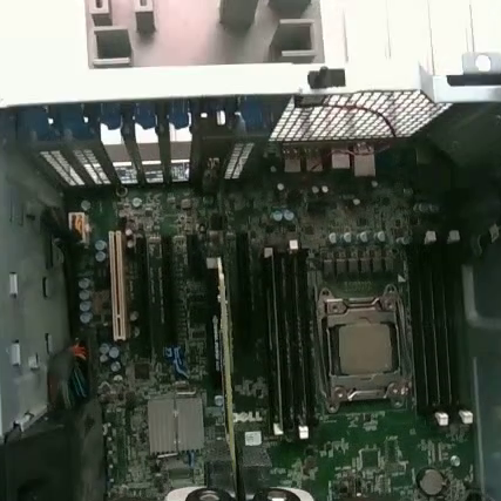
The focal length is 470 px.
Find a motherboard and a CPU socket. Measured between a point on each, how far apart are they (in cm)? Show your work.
Motherboard: pixel (268, 329), depth ≈ 38.1 cm
CPU socket: pixel (361, 329), depth ≈ 38.1 cm
Gap in the image plane ≈ 7.7 cm
Depth gap = 38.1 - 38.1 = 0.0 cm
Distance = √(gap in the image plane² + depth gap²) = √(7.7² + 0.0²) = 7.7 cm
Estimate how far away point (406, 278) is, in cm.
39.1
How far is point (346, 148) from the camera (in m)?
0.365
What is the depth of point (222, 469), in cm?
14.6
